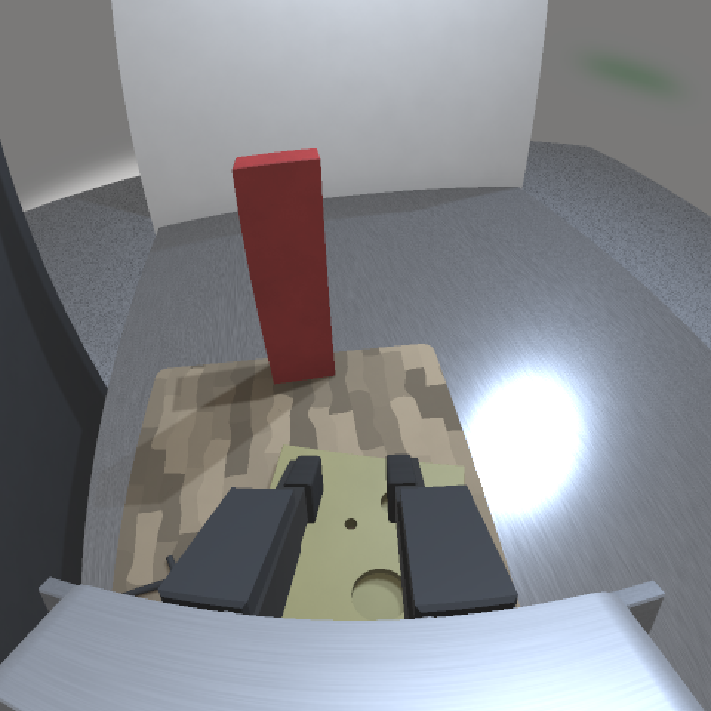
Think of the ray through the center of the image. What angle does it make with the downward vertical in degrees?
47
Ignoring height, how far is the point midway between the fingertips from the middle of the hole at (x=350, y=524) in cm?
4.2
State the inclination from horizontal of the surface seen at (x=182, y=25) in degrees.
90
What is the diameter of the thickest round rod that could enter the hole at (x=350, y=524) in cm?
0.9
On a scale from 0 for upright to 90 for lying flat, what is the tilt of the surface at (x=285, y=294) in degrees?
0
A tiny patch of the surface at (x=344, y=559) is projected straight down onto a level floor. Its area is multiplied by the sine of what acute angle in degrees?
90
